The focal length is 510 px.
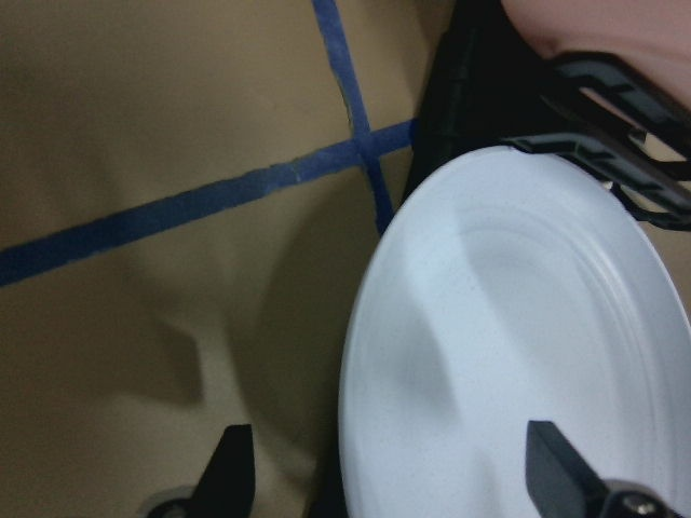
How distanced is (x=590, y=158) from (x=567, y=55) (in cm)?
3.6

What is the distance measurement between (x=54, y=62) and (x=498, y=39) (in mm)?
158

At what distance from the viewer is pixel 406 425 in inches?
7.37

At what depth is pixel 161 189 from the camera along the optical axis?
0.540 ft

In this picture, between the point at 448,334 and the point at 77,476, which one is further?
the point at 448,334

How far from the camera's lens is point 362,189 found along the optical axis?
20.1 cm

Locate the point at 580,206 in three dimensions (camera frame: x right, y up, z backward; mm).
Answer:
(98, 22, -219)

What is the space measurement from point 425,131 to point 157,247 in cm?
11.5

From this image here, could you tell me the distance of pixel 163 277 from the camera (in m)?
0.167

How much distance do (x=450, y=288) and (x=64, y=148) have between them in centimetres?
14.1

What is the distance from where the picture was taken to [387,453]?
180mm

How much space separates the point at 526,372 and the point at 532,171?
3.50 inches

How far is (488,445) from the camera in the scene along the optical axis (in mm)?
211

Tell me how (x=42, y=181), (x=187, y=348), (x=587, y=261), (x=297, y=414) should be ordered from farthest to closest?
(x=587, y=261) → (x=297, y=414) → (x=187, y=348) → (x=42, y=181)

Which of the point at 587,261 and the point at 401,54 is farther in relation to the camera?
the point at 587,261

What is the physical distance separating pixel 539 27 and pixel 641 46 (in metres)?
0.037

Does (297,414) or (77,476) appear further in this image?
(297,414)

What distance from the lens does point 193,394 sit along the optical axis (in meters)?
0.175

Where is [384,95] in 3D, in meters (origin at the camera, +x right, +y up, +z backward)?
(0.012, 0.065, -0.202)

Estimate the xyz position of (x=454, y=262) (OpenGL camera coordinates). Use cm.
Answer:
(3.9, -0.2, -19.9)

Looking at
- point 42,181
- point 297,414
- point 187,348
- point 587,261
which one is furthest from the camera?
point 587,261

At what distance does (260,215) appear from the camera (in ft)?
0.594

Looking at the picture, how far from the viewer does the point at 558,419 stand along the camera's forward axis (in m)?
0.233
